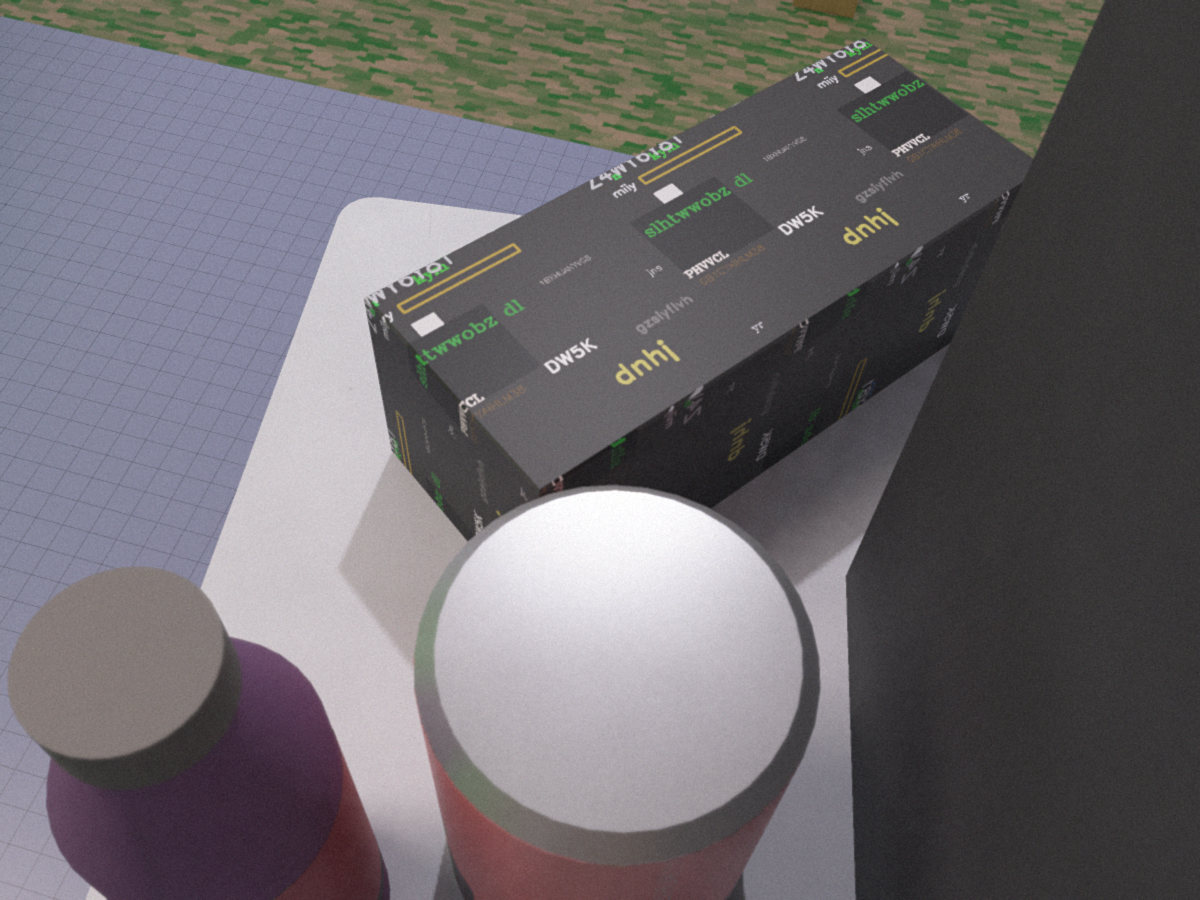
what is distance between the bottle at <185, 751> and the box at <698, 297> Roughly 185 mm.
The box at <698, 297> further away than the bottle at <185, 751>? Yes.
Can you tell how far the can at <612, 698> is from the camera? Roughly 205 mm.
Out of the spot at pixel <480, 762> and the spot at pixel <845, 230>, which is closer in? The spot at pixel <480, 762>.
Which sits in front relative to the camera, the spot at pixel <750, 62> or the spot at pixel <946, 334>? The spot at pixel <946, 334>.
